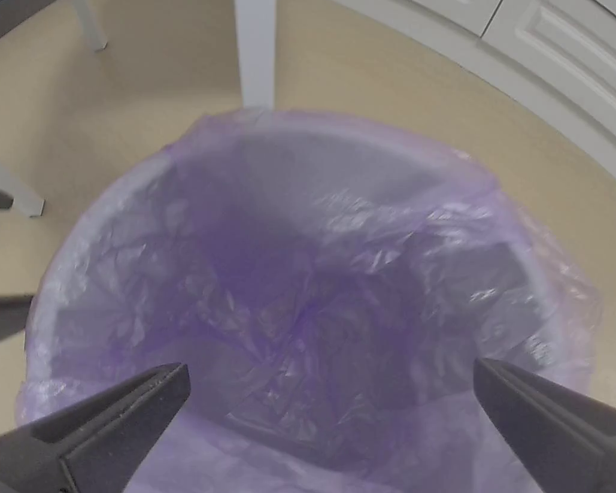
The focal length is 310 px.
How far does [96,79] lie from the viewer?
452 millimetres

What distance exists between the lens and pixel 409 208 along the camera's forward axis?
0.520 ft

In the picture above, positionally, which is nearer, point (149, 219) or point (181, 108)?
point (149, 219)

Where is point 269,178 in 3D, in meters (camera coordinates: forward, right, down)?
(0.160, -0.020, -0.036)

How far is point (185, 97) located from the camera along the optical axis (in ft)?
1.469

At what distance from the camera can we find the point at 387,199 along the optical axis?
16.2cm

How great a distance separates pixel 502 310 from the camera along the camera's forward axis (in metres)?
0.139

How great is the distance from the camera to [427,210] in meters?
0.154

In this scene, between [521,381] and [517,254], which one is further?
[517,254]

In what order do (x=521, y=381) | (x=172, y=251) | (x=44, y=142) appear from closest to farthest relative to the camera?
(x=521, y=381) → (x=172, y=251) → (x=44, y=142)

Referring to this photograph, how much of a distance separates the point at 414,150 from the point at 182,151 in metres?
0.111

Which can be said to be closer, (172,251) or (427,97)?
(172,251)

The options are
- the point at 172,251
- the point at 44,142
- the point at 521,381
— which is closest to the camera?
the point at 521,381

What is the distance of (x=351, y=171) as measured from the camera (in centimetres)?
15.7

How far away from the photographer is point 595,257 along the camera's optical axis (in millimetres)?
409

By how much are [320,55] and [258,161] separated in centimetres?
47.7

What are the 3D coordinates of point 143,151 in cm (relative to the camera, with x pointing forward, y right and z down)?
(40.7, -24.1, -13.2)

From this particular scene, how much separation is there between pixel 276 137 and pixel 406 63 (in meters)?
0.534

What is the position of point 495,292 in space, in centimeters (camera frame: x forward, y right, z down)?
(14.2, 9.5, 2.5)

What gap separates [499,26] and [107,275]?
669 mm

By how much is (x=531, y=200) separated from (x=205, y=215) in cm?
51.0

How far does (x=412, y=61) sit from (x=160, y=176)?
0.591 meters

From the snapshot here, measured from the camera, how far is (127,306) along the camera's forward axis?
145 millimetres
